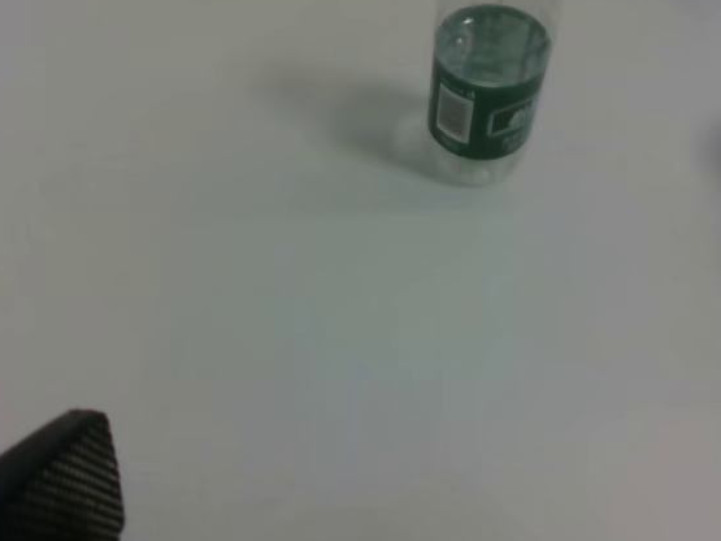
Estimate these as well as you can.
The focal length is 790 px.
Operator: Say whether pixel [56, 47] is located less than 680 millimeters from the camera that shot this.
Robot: yes
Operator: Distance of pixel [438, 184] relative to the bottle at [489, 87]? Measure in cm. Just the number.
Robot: 7.4
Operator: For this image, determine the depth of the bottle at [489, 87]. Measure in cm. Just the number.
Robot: 33.9
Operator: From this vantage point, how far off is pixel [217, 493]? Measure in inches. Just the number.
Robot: 12.1
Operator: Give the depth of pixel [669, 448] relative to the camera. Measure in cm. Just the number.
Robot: 31.9
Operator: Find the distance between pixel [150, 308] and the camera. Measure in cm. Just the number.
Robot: 35.9
